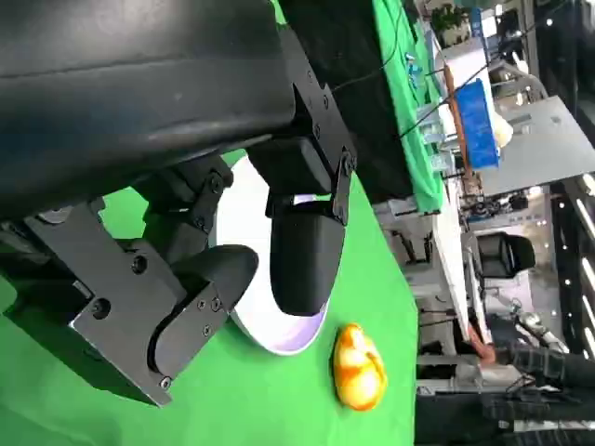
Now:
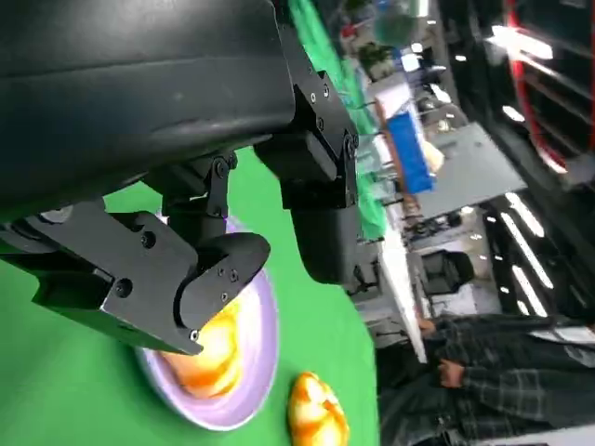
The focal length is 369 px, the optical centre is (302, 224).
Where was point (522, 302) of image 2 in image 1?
[587, 298]
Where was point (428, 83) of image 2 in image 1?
[507, 50]
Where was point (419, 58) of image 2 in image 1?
[499, 22]
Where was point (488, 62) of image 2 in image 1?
[584, 27]
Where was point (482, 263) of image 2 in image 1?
[546, 251]
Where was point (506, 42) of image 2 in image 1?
out of view
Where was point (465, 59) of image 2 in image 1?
[553, 23]
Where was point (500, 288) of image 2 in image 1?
[563, 280]
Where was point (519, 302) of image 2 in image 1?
[584, 297]
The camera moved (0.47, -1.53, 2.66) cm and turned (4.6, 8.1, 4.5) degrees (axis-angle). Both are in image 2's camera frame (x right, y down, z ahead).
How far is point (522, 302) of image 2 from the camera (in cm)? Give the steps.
Same point in image 1: (587, 298)
Lens distortion: small
Without the rotation = (587, 298) rotated by (-4.6, -8.1, -4.5) degrees = (521, 302)
Shift in x = 521 − 522 = -1 px, too small to triangulate
Depth ≈ 414.7 cm
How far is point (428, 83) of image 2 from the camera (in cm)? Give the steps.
Same point in image 1: (507, 50)
Lens distortion: small
Without the rotation = (507, 50) rotated by (-4.6, -8.1, -4.5) degrees = (426, 82)
Shift in x = 426 − 428 = -2 px, too small to triangulate
Depth ≈ 457.7 cm
